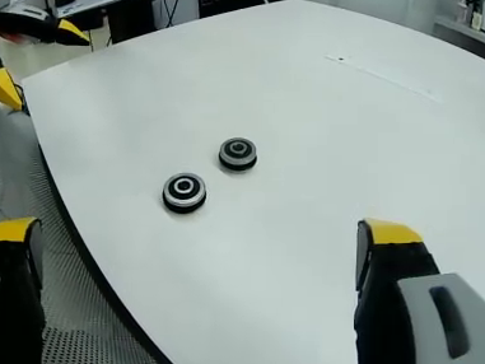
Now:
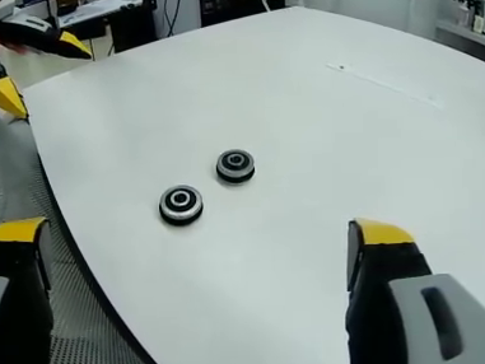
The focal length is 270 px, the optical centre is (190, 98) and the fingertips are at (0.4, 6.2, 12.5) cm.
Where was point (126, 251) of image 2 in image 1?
[129, 239]
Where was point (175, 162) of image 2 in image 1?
[175, 151]
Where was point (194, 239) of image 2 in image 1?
[197, 228]
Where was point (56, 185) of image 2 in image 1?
[57, 173]
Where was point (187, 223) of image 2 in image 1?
[190, 211]
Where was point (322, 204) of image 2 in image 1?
[323, 195]
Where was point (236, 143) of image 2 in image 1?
[237, 132]
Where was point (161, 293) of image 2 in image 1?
[165, 282]
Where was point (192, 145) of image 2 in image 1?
[192, 135]
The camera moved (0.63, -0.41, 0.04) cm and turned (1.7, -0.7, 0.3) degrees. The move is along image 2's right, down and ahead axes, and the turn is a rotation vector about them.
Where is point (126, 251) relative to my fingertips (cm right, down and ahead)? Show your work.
Same point in image 1: (129, 239)
Lens distortion: too large to triangulate
Estimated depth ≈ 21.8 cm
Right of the camera ≈ -6.0 cm
Down from the camera ≈ 14.3 cm
Offset = (right, down, depth) - fingertips = (-6.0, 14.3, 21.8) - (0.4, 6.2, 12.5) = (-6.4, 8.1, 9.3) cm
If I closed now, would that point be between the fingertips? no
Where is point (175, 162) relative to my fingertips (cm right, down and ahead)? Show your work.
Same point in image 1: (175, 151)
Lens distortion: small
Without the rotation = (175, 151) rotated by (-1.7, 0.7, -0.3) degrees = (179, 159)
Shift in x = 179 - 175 = 4 px, too small to triangulate
Estimated depth ≈ 32.7 cm
Right of the camera ≈ -1.9 cm
Down from the camera ≈ 7.9 cm
Offset = (right, down, depth) - fingertips = (-1.9, 7.9, 32.7) - (0.4, 6.2, 12.5) = (-2.3, 1.7, 20.2) cm
If I closed now, would that point be between the fingertips? no
